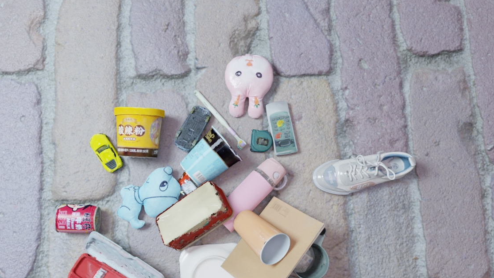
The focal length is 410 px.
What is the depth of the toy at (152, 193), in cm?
97.3
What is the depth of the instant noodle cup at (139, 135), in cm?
96.1
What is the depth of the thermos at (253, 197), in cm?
97.5
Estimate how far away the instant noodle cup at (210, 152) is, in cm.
96.5
